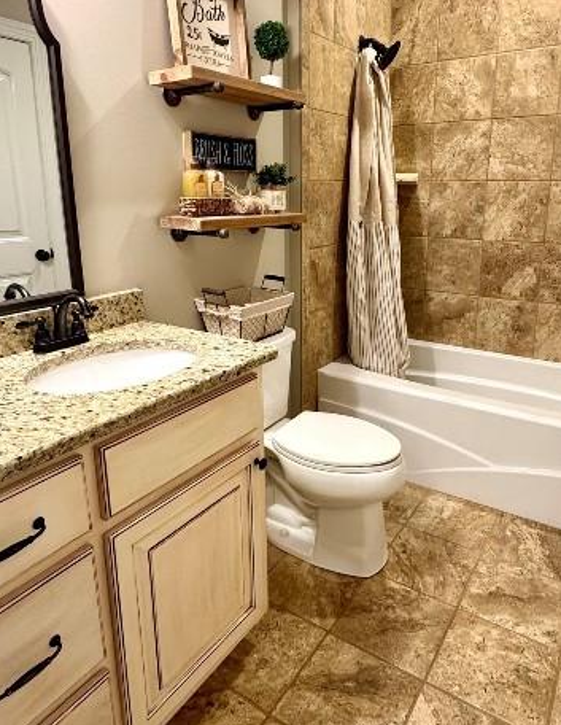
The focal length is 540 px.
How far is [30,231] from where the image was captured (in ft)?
4.48

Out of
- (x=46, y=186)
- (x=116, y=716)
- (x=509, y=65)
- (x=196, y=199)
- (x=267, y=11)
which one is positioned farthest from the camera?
(x=509, y=65)

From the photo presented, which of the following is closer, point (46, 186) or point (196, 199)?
point (46, 186)

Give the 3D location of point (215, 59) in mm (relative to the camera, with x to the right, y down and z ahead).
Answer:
(-214, -999, 1769)

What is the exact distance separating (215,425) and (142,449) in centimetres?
22

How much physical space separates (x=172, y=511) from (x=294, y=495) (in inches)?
36.8

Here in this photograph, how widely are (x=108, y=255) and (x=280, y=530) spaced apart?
1189 mm

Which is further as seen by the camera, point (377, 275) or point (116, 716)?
point (377, 275)

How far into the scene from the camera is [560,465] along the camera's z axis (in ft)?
6.87

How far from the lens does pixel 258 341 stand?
191cm

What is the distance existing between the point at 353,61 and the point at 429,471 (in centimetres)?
190

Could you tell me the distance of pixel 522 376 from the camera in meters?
2.74

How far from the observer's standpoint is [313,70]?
7.17 ft

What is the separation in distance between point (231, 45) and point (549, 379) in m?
2.08

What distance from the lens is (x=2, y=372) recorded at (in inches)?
49.1

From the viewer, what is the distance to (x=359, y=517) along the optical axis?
188 centimetres

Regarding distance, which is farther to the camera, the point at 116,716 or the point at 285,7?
the point at 285,7

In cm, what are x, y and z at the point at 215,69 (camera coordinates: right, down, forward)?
(-21, -95, 174)

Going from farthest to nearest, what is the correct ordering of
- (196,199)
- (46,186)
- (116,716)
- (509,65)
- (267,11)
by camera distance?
1. (509,65)
2. (267,11)
3. (196,199)
4. (46,186)
5. (116,716)

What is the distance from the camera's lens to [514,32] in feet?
8.07

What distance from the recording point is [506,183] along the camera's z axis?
262 centimetres

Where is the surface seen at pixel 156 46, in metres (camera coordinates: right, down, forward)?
(-0.37, -0.94, 1.60)

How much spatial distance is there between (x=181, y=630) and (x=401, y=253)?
7.57ft
